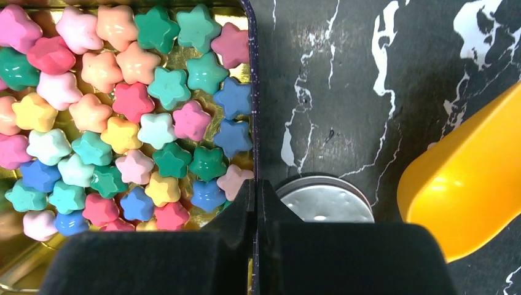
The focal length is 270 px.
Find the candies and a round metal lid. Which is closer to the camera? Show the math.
Candies: pixel (123, 123), depth ≈ 16.0 cm
Round metal lid: pixel (325, 203), depth ≈ 18.1 cm
Comparison: 16.0 < 18.1
Answer: candies
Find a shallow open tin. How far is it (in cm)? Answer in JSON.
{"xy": [252, 74], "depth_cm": 12.1}
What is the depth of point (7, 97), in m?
0.160
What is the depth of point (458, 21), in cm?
15.1
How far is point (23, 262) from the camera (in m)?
0.187
